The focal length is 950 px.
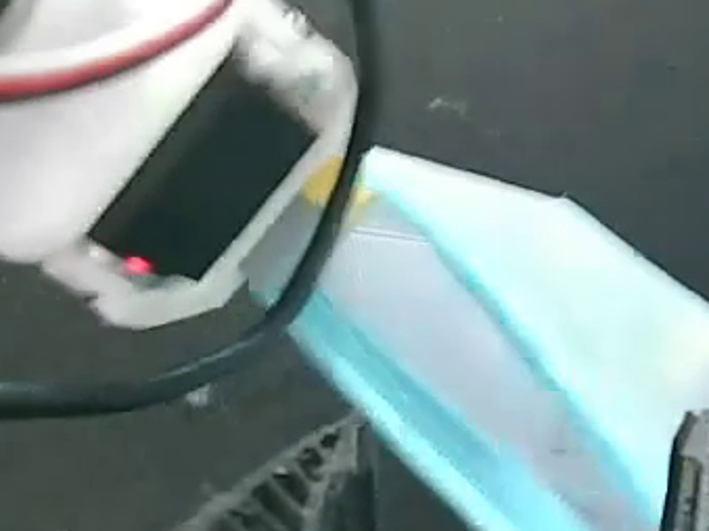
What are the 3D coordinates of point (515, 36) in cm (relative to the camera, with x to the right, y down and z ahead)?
(7.6, -10.8, 44.5)

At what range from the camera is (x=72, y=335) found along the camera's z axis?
0.333 m

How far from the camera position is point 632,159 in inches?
15.45

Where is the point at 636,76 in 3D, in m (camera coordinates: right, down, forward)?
(0.130, -0.087, 0.428)

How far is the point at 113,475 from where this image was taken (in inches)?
11.78

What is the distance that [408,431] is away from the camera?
188 mm

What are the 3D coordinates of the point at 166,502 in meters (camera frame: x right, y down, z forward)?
(-0.056, 0.072, 0.293)

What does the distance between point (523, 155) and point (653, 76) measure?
8.6 centimetres

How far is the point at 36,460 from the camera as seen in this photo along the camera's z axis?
0.303 meters

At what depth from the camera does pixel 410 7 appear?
17.95 inches

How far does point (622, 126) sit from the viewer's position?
0.406m

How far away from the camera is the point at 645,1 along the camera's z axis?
467mm

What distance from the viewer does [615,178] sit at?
0.386 m
